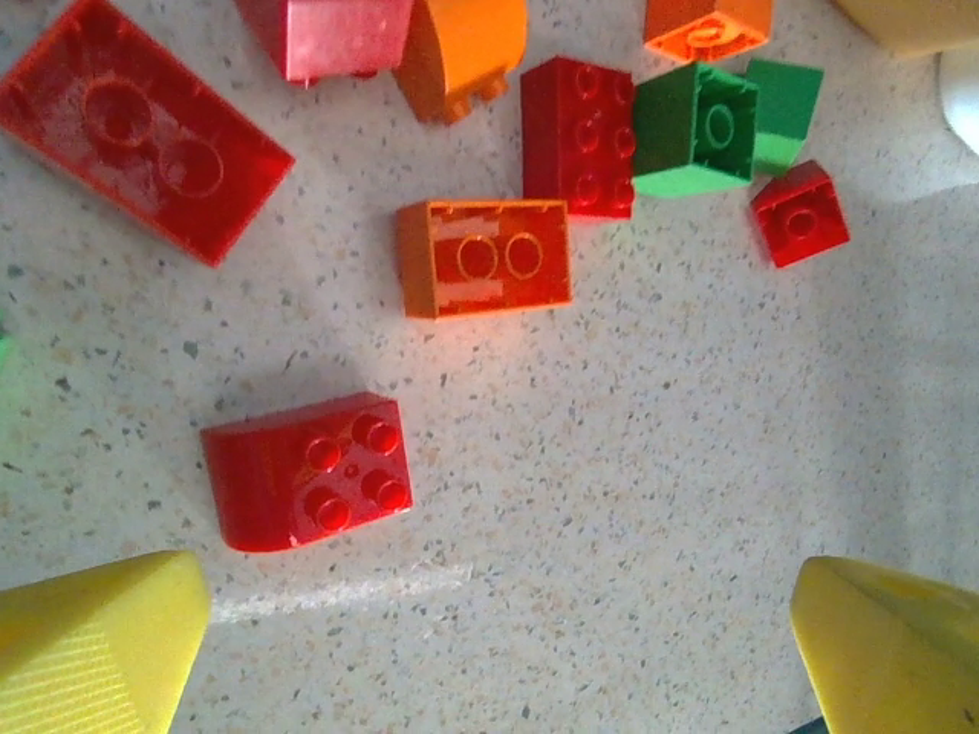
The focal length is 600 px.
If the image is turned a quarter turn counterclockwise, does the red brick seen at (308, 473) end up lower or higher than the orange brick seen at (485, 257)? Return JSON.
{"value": "lower"}
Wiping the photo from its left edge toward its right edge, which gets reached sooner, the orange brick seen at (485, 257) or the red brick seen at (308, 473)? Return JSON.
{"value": "the red brick"}
